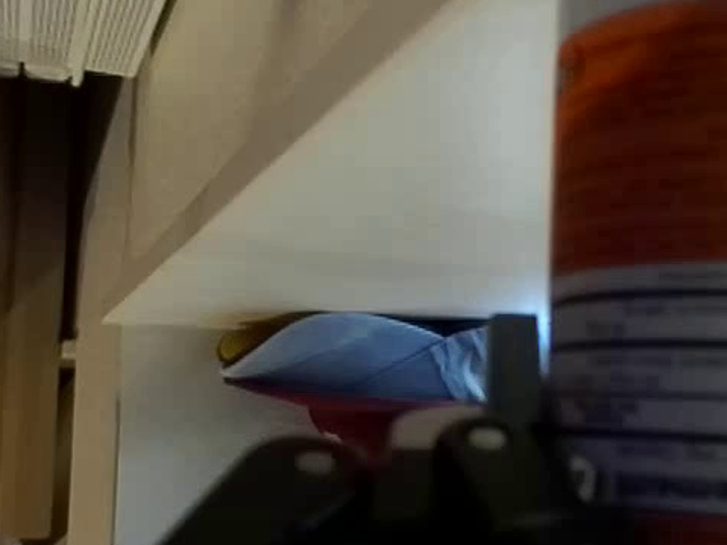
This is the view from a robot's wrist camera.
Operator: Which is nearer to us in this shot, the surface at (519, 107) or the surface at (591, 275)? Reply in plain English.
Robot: The surface at (591, 275).
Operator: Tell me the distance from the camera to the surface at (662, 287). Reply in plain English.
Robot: Looks like 4.8 inches.
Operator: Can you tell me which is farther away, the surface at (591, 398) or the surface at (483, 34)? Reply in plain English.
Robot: The surface at (483, 34) is further.
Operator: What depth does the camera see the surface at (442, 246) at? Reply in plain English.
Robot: It's roughly 18.2 inches from the lens.
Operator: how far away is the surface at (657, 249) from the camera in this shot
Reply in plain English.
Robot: About 4.8 inches from the camera.
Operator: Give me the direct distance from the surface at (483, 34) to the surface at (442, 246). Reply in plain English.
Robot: ~10.3 inches
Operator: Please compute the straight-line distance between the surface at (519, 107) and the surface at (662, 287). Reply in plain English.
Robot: The distance is about 5.3 inches.
